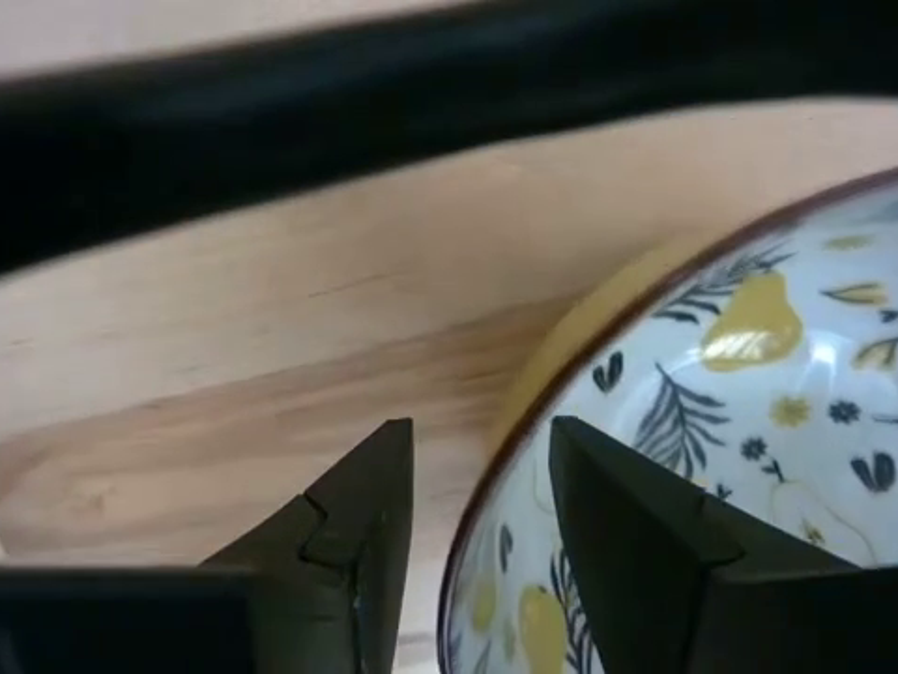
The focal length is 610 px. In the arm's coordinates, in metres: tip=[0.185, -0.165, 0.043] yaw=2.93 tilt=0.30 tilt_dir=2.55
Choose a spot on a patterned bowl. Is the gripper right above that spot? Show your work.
Patterned bowl: pixel (799, 362)
Going straight down, the gripper lands at: (440, 370)
Offset right in the picture ≈ 0.067 m
Offset up in the picture ≈ 0.007 m
Picture right, in the arm's axes = (cos(yaw), sin(yaw)) = (cos(2.93), sin(2.93)) = (-0.978, 0.210)
Picture up, in the arm's axes = (-sin(yaw), cos(yaw)) = (-0.210, -0.978)
Move = offset right * picture right + offset up * picture up = 0.067 * (-0.978, 0.210) + 0.007 * (-0.210, -0.978) = (-0.067, 0.007) m
Target = tip + move = (0.185, -0.165) + (-0.067, 0.007) = (0.118, -0.158) m
Distance to move = sqrt((-0.067)^2 + 0.007^2) = 0.067 m
Lined up (within 0.02 m)? 0.067 >= 0.02, so no
